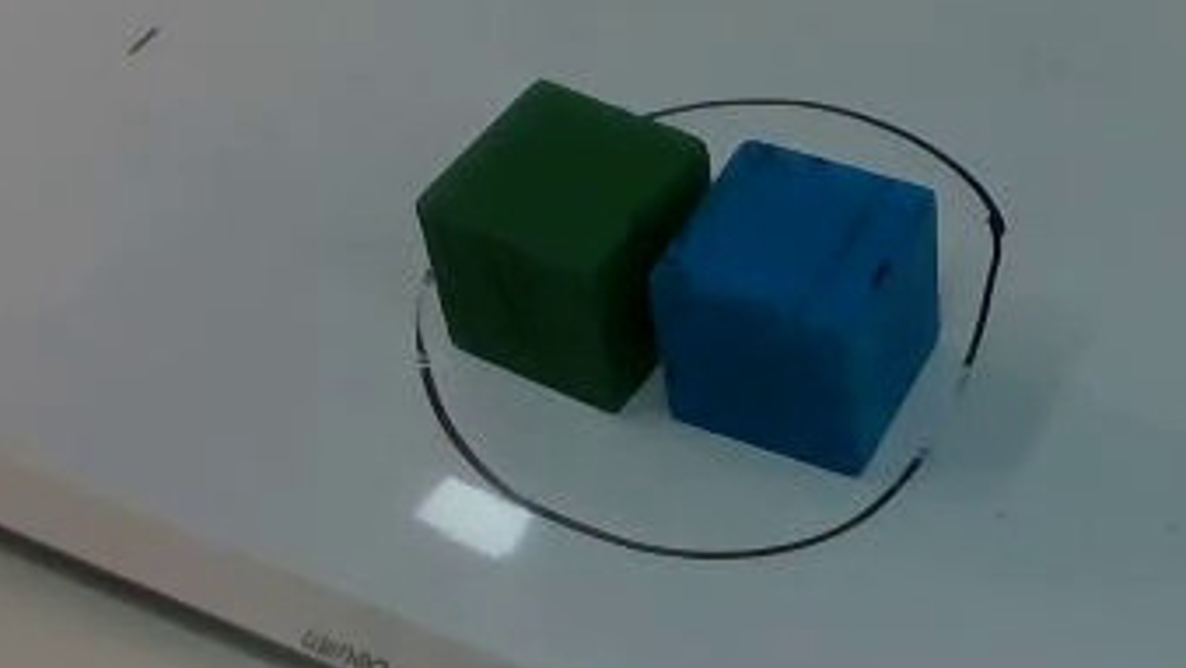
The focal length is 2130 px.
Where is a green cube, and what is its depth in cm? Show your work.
Pixel: (547, 222)
Edges: (504, 367), (605, 105)
Size in pixels = √((605 − 504)² + (367 − 105)²) = 281 px
Real size ≈ 6.6 cm
Distance from the camera = focal length × real size / size in pixels = 2130 × 6.6 / 281 = 50.0 cm
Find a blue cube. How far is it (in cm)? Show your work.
Pixel: (795, 292)
Edges: (752, 440), (838, 167)
Size in pixels = √((838 − 752)² + (440 − 167)²) = 286 px
Real size ≈ 6.5 cm
Distance from the camera = focal length × real size / size in pixels = 2130 × 6.5 / 286 = 48.4 cm
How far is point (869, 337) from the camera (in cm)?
46.5
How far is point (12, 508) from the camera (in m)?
0.496
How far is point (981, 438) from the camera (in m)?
0.501
